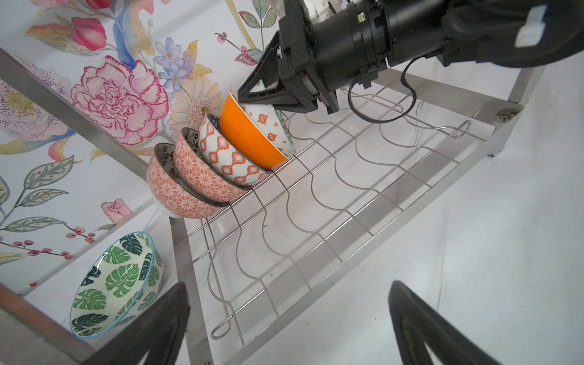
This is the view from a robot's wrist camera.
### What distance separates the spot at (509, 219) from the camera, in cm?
Roughly 20.1 centimetres.

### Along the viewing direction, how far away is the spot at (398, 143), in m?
Roughly 0.291 metres.

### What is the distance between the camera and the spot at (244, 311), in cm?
I'd estimate 24.0 centimetres.

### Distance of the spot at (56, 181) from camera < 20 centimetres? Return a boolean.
False

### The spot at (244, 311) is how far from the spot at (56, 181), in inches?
It comes to 16.7 inches.

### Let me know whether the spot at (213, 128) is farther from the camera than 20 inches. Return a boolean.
False

